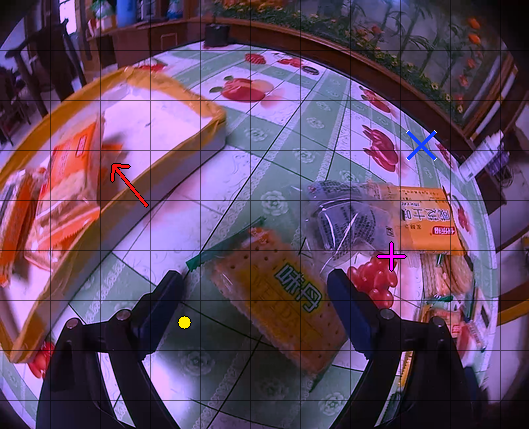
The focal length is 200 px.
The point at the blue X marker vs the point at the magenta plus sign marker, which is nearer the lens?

The point at the magenta plus sign marker.

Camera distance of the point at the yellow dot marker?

Approximately 4.2 in.

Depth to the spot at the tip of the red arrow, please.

Approximately 5.8 in.

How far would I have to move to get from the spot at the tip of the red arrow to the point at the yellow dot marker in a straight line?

Approximately 5.7 in.

